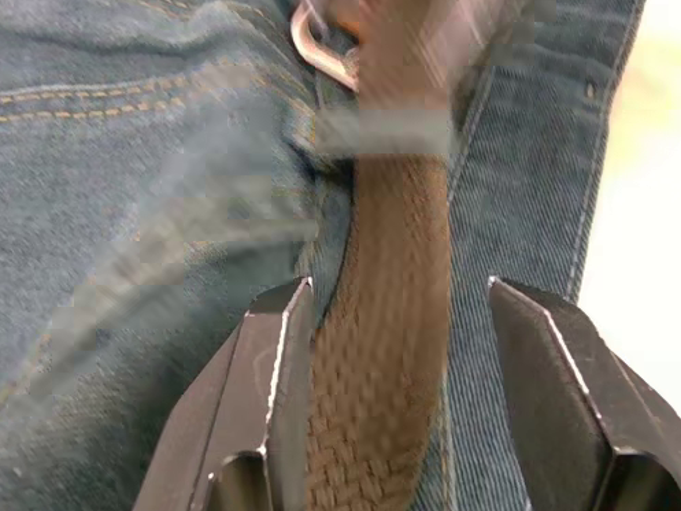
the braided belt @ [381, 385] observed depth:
0.101m
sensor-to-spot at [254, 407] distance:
0.066m
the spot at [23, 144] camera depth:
0.134m
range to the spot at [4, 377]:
0.102m
